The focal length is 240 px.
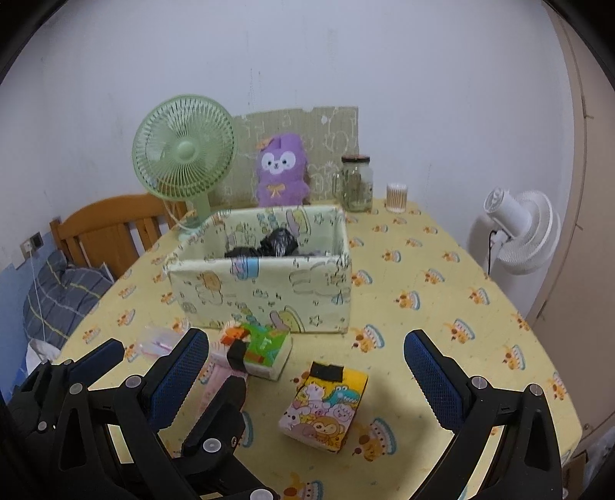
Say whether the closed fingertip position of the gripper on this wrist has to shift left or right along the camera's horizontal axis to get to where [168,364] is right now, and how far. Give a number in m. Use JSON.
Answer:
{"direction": "left", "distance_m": 0.055}

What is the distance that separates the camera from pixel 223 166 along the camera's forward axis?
1.431 ft

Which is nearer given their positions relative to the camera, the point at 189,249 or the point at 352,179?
the point at 189,249

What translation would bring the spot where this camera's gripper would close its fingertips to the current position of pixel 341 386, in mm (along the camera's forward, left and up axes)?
(44, -28, -64)

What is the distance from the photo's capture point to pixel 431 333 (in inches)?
9.31

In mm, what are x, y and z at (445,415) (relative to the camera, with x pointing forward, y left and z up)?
(62, -51, -55)

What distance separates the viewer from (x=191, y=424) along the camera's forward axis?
16.1 centimetres

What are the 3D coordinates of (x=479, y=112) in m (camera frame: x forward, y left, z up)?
(0.489, -0.561, 0.485)

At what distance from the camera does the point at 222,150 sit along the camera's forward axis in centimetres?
41.3

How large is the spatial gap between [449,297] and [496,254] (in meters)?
0.50

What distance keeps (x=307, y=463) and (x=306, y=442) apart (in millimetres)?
19

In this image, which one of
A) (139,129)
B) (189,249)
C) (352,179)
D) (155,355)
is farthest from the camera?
(352,179)

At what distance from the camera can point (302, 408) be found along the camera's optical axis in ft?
0.52

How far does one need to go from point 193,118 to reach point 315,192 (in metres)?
0.41

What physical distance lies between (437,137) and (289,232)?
585mm

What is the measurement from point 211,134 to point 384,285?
15.98 inches

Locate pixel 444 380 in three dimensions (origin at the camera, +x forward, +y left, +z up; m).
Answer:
(0.068, -0.051, -0.043)

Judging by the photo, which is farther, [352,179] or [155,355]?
[352,179]

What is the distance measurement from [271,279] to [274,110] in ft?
1.82

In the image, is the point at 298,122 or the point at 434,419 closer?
the point at 434,419

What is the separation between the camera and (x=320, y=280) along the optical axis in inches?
8.43

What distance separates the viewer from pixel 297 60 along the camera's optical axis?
470mm

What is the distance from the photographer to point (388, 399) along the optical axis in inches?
7.02

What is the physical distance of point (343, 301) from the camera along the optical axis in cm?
22.7

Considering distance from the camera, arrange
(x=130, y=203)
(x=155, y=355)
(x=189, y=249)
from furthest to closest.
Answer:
1. (x=130, y=203)
2. (x=189, y=249)
3. (x=155, y=355)

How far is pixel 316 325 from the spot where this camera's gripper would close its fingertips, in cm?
12.1

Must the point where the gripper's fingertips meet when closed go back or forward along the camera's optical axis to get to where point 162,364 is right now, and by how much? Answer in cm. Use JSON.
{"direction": "back", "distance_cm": 5.5}
